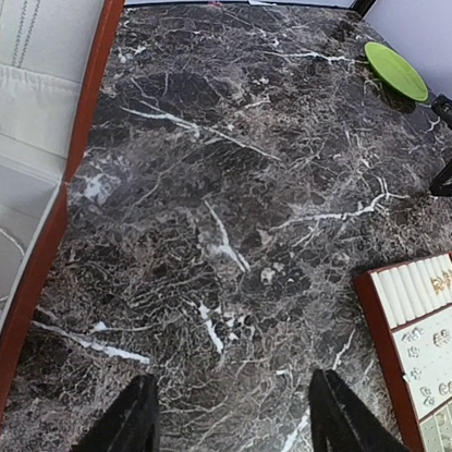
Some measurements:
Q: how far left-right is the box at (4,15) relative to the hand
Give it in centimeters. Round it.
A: For the box at (4,15): 13 cm to the left.
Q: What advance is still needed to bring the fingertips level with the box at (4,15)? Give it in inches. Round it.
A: 5 in or so.
